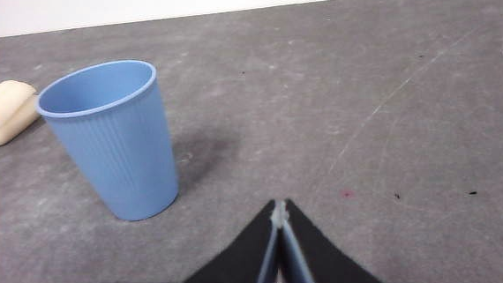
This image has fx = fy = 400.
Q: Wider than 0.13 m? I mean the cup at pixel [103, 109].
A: Nope
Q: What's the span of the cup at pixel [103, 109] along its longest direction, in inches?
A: Maybe 4.7 in.
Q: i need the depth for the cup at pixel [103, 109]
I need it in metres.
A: Roughly 0.242 m.
